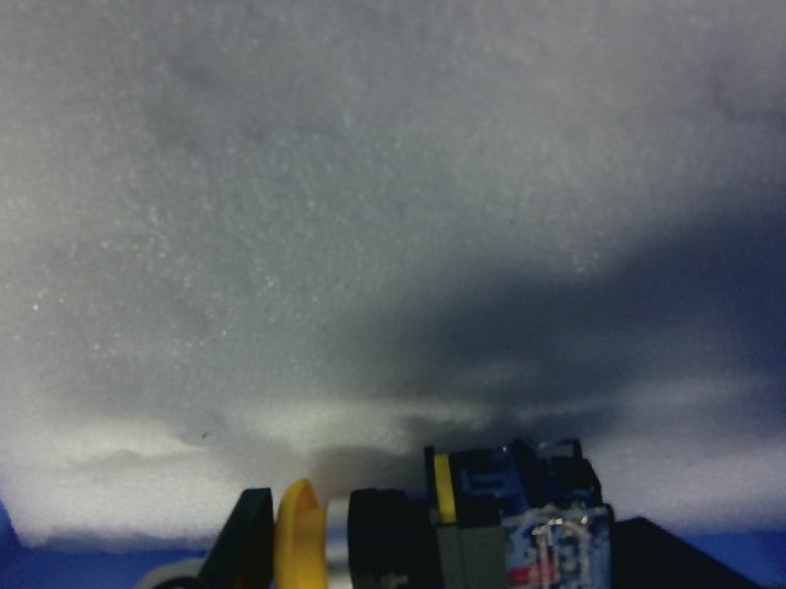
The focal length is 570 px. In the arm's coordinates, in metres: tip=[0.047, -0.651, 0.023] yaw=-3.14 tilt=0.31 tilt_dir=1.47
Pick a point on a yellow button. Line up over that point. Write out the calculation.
Yellow button: at (461, 539)
Spot straight below the gripper: (440, 500)
Offset right in the image ≈ 0.004 m
Offset up in the image ≈ 0.016 m, after correcting for the viewing angle (in raw pixels, the point is below the landing spot)
Image right, in the arm's axes = (cos(yaw), sin(yaw)) = (cos(-3.14), sin(-3.14)) = (-1.000, -0.002)
Image up, in the arm's axes = (-sin(yaw), cos(yaw)) = (0.002, -1.000)
Move = offset right × image right + offset up × image up = 0.004 × (-1.000, -0.002) + 0.016 × (0.002, -1.000) = (-0.004, -0.016) m
Goal = tip + move = (0.047, -0.651) + (-0.004, -0.016) = (0.043, -0.667) m
Length of the move = √((-0.004)² + (-0.016)²) = 0.016 m
Lined up already (within 0.02 m)? 0.016 < 0.02, so yes
